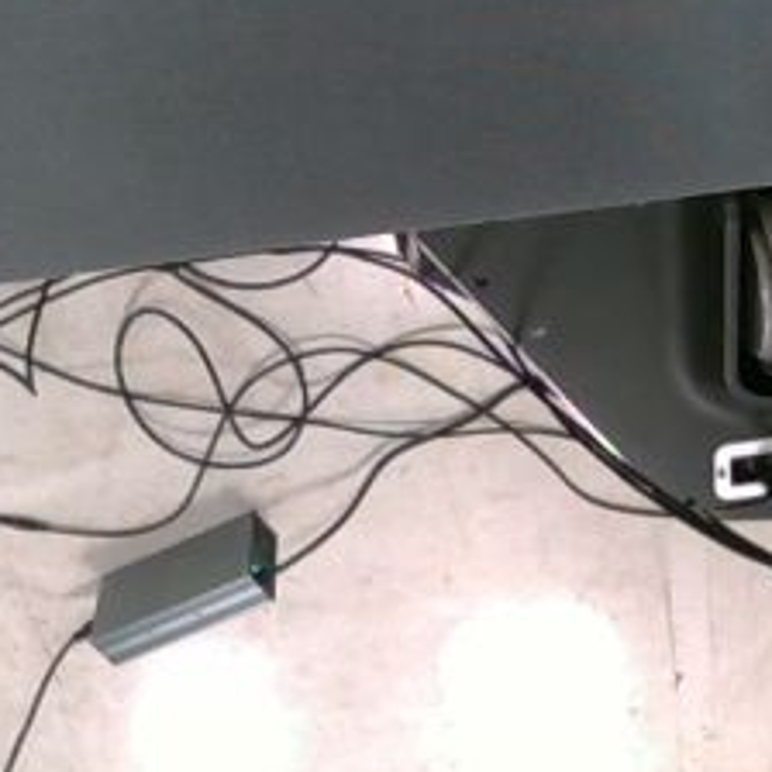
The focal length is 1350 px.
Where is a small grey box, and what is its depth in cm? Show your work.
Position in the image: (211, 577)
Edges: (90, 628), (274, 550)
Size in pixels = sqrt((274 - 90)^2 + (628 - 550)^2) = 200 px
Physical size: about 21.5 cm
Depth = focal length * physical size / size in pixels = 1350 * 21.5 / 200 = 145.1 cm
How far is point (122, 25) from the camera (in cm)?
21.5
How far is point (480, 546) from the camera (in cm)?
147.8
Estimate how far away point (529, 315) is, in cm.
92.8
